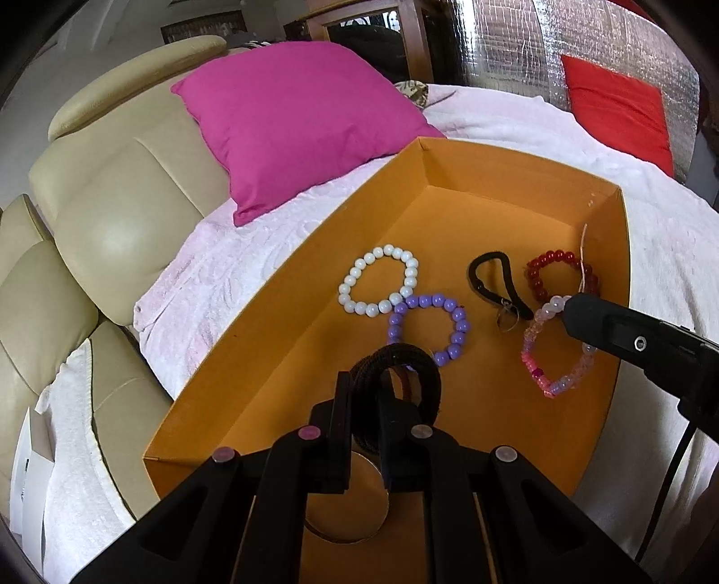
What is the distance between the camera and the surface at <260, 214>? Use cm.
Approximately 36.1 centimetres.

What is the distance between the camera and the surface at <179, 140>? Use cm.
Approximately 33.5 centimetres.

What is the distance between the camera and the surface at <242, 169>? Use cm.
Approximately 32.3 centimetres.

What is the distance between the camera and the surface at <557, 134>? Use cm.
Approximately 38.5 centimetres.

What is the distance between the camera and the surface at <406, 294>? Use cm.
Approximately 19.5 centimetres.

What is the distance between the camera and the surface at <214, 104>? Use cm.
Approximately 29.6 centimetres.

